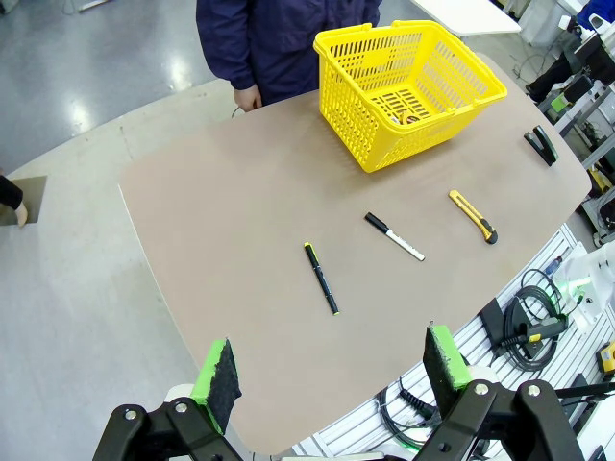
Prompt: Guess how far the spot at (371, 419) is from the lens.
Response: 63cm

Prompt: camera to the rail seen at (473, 342) distance pls
Response: 73cm

Prompt: How far apart are the pen seen at (320, 278) and the rail seen at (473, 342) in real space, point to point?
Response: 44cm

Prompt: Depth estimate for the pen seen at (320, 278), please.
Response: 58cm

